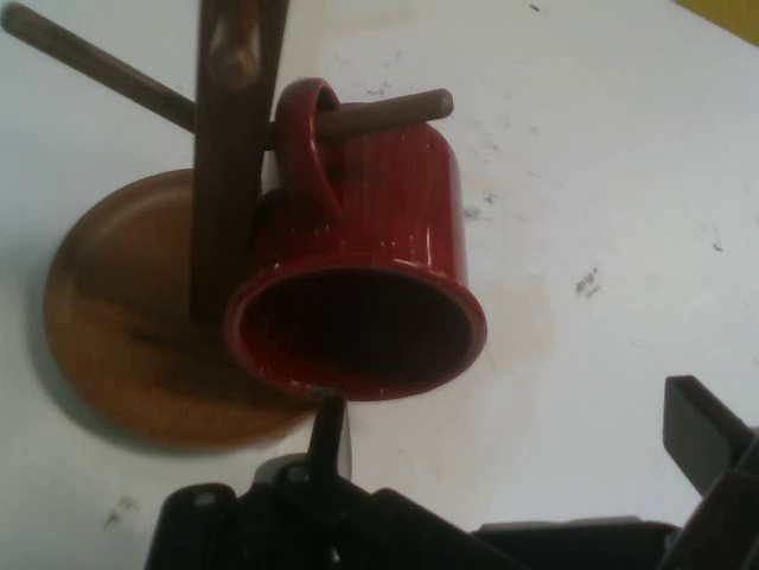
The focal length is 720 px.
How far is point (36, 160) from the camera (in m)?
0.383
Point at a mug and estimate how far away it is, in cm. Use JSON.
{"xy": [354, 305], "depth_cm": 33.1}
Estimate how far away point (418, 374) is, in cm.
30.3
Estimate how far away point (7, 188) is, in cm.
37.1
